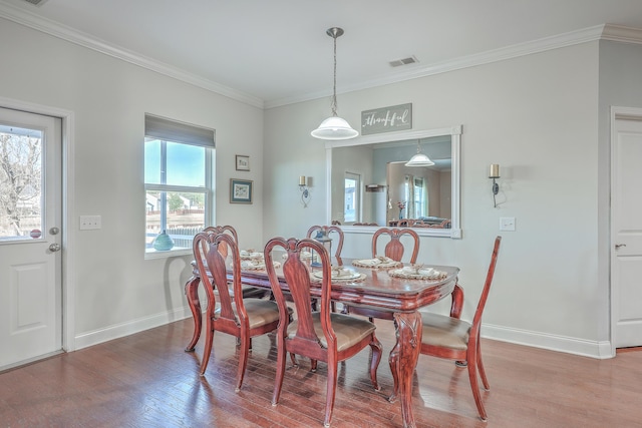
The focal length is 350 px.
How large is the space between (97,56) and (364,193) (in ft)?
9.83

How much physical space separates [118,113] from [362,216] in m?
2.77

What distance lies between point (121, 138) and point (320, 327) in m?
2.67

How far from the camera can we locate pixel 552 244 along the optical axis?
318 cm

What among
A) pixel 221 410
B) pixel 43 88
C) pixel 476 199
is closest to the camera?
pixel 221 410

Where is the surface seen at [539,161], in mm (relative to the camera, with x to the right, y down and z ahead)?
(1990, -476, 3219)

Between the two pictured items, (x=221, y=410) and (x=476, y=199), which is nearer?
(x=221, y=410)

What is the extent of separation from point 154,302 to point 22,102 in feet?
6.96

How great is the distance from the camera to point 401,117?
3941 mm

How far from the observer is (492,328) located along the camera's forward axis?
342cm

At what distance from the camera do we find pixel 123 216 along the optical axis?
3.44 m

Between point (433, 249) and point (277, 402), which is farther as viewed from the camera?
point (433, 249)

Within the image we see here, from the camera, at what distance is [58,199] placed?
9.89 ft

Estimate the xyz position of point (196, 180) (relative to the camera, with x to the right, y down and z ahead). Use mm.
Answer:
(-1503, -398, 4246)

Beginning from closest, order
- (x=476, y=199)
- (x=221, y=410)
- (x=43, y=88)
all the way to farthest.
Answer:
(x=221, y=410), (x=43, y=88), (x=476, y=199)

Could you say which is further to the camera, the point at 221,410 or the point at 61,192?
the point at 61,192

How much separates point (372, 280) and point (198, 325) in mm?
1636

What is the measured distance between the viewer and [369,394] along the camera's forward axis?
2.34m

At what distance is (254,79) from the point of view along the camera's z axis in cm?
418

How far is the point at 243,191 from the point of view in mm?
4766

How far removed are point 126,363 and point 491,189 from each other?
140 inches

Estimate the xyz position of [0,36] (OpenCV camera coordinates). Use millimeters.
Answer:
(-2399, -1329, 2641)

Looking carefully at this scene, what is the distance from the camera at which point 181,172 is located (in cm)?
407
